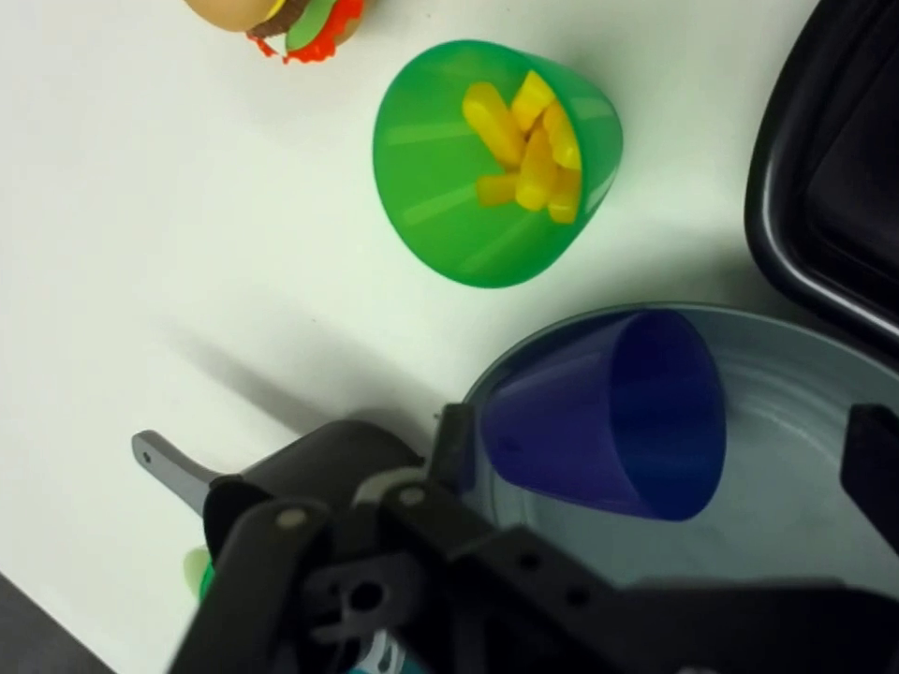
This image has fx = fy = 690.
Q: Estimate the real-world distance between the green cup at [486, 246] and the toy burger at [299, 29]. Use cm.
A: Going straight from the green cup at [486, 246] to the toy burger at [299, 29] covers 11.7 centimetres.
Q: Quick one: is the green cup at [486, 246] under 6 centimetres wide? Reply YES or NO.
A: NO
